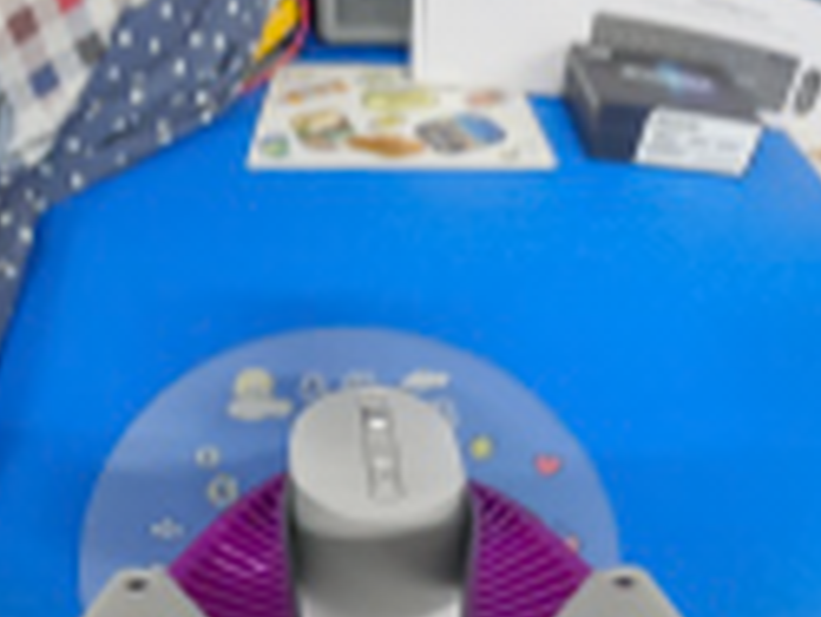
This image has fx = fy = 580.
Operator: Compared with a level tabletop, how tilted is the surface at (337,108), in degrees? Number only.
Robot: 1
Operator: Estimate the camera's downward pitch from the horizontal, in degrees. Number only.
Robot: 50
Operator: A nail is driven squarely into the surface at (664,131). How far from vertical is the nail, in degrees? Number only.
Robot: 87
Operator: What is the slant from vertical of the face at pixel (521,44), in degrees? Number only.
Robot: 2
